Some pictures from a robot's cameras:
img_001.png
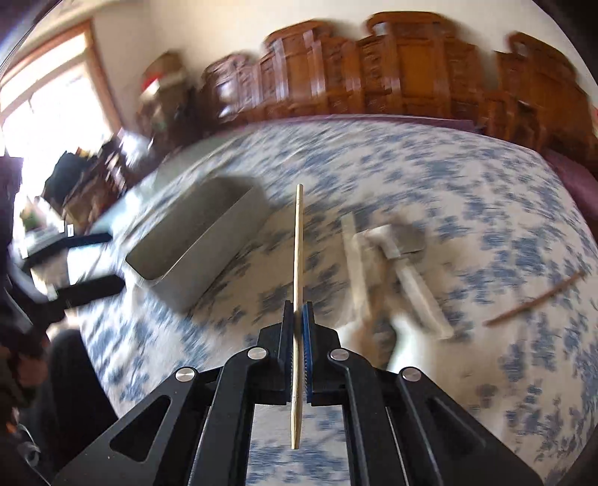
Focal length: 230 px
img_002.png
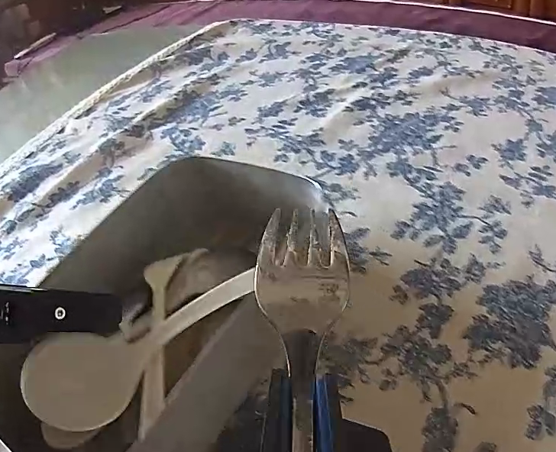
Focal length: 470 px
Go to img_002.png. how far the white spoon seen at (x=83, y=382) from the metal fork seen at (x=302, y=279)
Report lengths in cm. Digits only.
14.9
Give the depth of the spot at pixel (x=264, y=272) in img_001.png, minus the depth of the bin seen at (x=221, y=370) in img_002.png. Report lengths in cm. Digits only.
4.6
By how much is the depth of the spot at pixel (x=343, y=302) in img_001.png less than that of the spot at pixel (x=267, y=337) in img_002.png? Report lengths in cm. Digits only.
3.3
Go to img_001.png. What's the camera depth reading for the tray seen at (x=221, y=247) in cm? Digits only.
25.0
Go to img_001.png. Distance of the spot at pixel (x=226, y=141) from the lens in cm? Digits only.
77.4
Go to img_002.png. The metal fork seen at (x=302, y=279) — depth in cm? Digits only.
13.2
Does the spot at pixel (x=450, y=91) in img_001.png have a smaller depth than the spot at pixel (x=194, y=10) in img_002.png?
Yes
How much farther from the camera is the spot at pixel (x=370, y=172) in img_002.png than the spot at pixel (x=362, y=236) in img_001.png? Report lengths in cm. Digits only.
12.2
